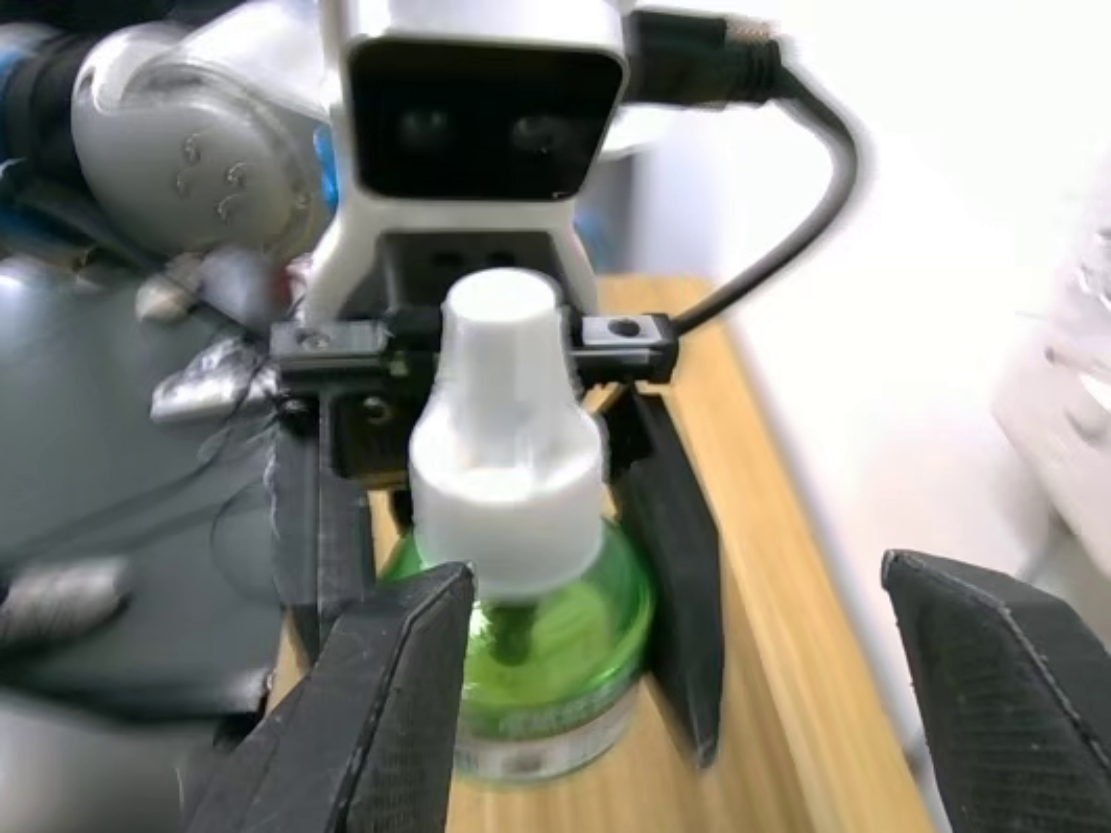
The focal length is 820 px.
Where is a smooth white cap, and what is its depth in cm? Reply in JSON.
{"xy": [504, 443], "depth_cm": 11.3}
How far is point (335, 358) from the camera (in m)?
0.14
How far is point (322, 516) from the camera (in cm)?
14.2
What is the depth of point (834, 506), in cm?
46.8
